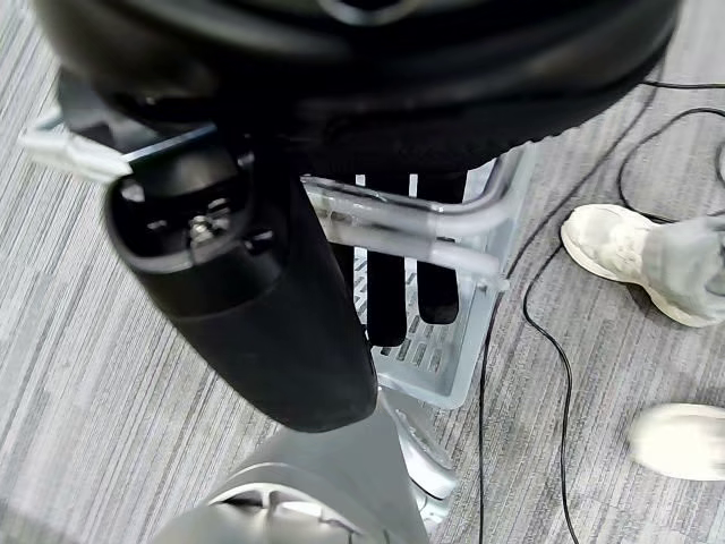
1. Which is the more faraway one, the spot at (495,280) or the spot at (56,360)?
Looks like the spot at (56,360).
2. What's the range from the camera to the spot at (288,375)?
It's 7.1 centimetres away.
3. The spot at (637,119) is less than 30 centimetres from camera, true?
no
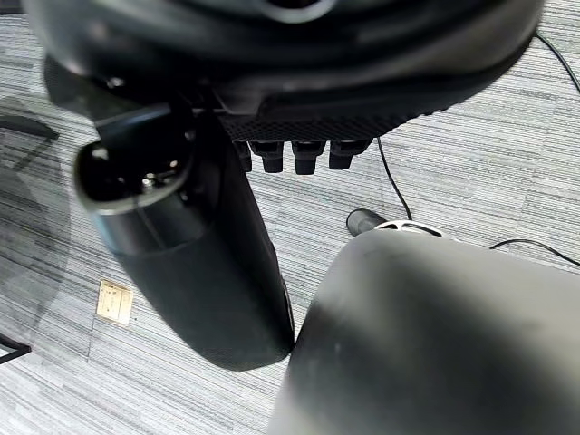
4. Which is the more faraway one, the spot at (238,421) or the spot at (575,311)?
Looks like the spot at (238,421).
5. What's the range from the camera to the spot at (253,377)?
It's 70.3 centimetres away.
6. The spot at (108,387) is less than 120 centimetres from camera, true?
yes
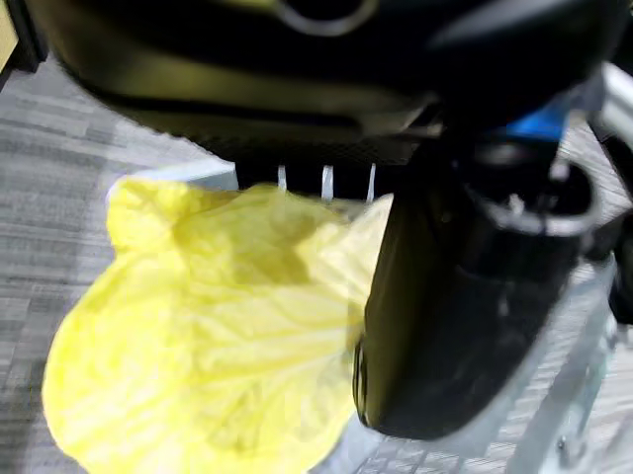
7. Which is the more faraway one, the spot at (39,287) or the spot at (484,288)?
Looks like the spot at (39,287).
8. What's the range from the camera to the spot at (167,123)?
It's 5.6 centimetres away.
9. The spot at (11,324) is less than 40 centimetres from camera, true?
no
